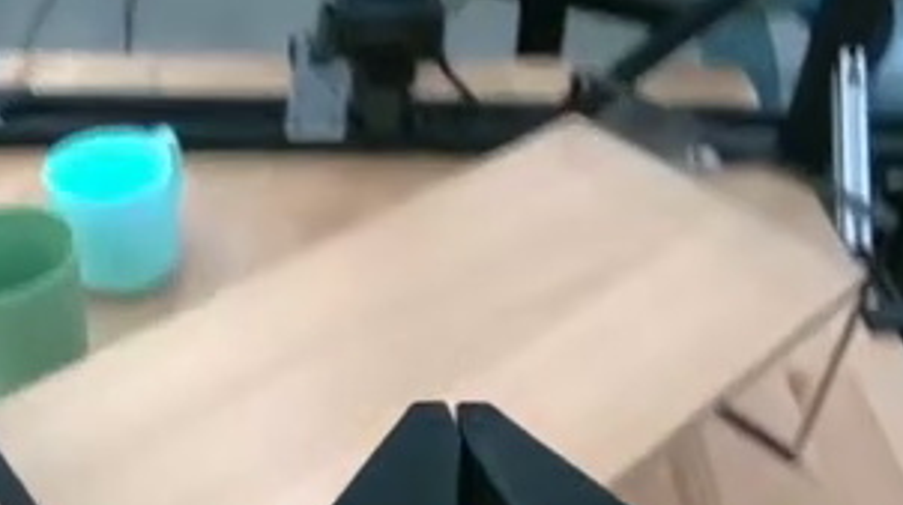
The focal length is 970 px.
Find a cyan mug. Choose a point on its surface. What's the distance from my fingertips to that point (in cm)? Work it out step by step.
Where the fingertips would meet: pixel (456, 454), depth ~ 11.0 cm
Cyan mug: pixel (109, 171), depth ~ 68.0 cm
Ahead = object depth - fingertip depth = 68.0 - 11.0 = 57.0 cm
Right of the fingertips ~ -19.1 cm
Down from the fingertips ~ -9.9 cm
Total distance = sqrt(ahead**2 + right**2 + down**2) = sqrt(57.0**2 + (-19.1)**2 + (-9.9)**2) = 60.9 cm
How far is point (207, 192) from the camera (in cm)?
79.1
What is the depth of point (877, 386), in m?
0.633
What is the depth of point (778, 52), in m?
0.927
